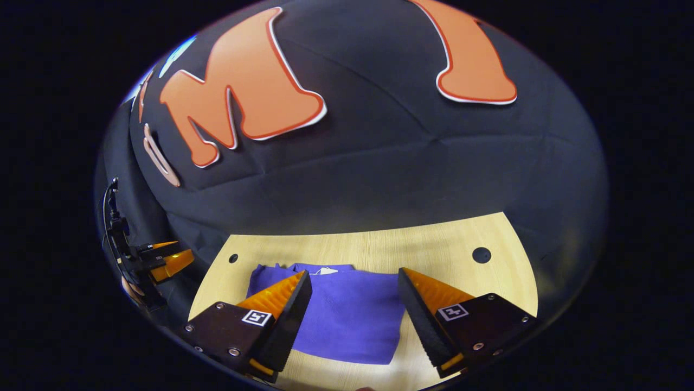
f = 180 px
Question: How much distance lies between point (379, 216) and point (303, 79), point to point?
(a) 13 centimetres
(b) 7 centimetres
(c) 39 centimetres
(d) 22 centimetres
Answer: c

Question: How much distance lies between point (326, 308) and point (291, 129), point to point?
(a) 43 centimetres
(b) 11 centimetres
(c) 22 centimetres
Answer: a

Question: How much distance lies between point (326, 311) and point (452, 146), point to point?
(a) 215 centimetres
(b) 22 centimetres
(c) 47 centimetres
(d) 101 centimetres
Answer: c

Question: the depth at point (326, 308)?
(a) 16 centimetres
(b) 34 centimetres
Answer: b

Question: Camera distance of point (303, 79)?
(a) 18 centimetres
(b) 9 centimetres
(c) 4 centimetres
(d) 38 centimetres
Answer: a

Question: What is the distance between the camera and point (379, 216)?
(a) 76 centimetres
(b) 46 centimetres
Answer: b

